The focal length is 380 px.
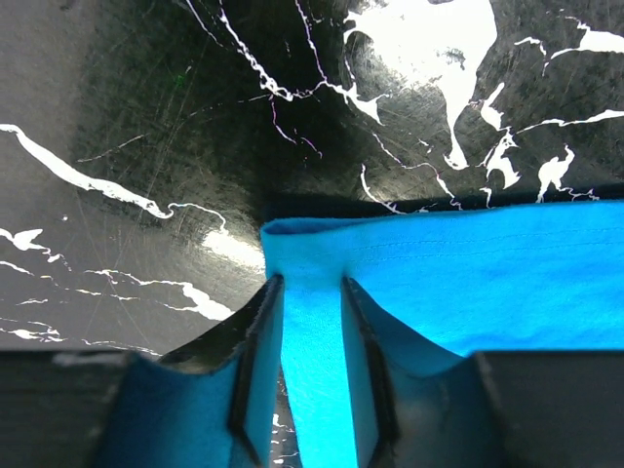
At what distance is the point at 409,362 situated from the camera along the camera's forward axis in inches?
2.77

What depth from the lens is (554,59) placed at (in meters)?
0.105

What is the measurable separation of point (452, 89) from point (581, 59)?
3.6 centimetres

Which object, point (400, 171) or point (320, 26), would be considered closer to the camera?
point (320, 26)

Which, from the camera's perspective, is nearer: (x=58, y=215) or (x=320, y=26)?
(x=320, y=26)

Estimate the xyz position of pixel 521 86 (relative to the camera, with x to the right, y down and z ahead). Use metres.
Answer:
(0.059, -0.044, 0.109)

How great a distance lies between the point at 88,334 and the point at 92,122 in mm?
101

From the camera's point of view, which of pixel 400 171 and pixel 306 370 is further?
pixel 306 370

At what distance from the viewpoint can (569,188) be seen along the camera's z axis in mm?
131

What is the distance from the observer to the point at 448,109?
4.42 inches

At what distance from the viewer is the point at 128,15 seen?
9.4 centimetres

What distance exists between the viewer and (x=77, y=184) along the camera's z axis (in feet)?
0.400

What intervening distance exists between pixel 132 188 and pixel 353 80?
7.8 centimetres

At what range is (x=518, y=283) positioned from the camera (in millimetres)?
150

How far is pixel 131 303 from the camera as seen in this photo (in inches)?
6.14

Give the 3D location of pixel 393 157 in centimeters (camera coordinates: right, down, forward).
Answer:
(2.5, -2.6, 12.1)

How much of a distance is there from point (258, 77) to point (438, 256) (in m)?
0.088

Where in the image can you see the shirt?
[468, 272]
